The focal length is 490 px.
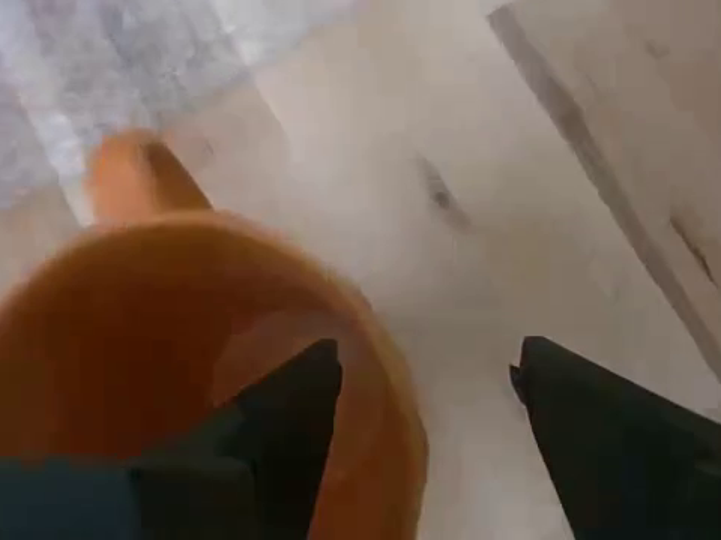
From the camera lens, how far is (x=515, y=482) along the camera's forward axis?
0.540 feet

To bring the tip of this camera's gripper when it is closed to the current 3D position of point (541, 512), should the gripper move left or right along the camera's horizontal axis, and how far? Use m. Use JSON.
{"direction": "right", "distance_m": 0.046}

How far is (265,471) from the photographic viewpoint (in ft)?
0.197

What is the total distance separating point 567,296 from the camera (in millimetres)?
169

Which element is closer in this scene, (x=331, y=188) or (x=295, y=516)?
(x=295, y=516)

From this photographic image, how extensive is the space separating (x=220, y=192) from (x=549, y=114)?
12.7 centimetres

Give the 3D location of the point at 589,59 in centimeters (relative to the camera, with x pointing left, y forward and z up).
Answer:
(-8.6, 17.7, 7.9)

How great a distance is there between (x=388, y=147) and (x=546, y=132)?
0.192 ft

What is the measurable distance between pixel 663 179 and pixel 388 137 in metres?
0.101

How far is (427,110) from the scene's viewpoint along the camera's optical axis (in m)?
0.183

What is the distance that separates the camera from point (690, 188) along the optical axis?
0.551 ft

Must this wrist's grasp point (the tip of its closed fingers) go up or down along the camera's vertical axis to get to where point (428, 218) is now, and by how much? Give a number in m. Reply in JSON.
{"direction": "up", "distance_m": 0.038}

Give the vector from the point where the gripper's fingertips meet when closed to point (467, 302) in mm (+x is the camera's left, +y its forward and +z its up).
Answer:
(-23, 65, 7)

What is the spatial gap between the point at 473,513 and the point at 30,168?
21.4 centimetres

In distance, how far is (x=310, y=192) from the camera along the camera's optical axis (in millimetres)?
185

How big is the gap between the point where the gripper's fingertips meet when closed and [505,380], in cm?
7.3

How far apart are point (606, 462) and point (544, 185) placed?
12.3cm

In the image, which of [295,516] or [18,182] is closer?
[295,516]

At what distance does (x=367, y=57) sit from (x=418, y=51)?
2.0 centimetres

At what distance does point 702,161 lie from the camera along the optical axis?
0.553ft

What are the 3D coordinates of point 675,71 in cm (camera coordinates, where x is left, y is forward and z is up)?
(-11.6, 17.3, 7.3)

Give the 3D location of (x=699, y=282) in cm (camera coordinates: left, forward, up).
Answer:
(-11.9, 16.4, -0.4)

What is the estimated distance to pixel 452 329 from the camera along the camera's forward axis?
173 millimetres

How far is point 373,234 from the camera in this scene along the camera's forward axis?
0.180m
